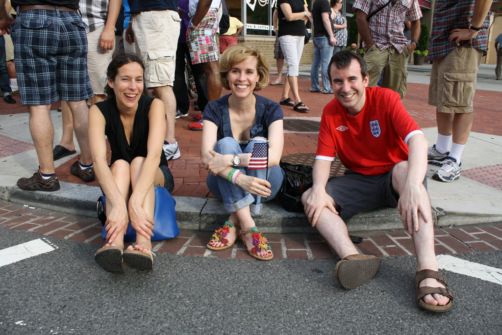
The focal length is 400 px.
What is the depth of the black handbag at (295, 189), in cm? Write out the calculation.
Edge pixels: (296, 163), (294, 212)
True span ≈ 35.8 cm
Span in the image = √((296 − 294)² + (212 − 163)²) = 49 px
Distance from the camera = focal length × true span / span in the image = 400 × 35.8 / 49 = 292.2 cm
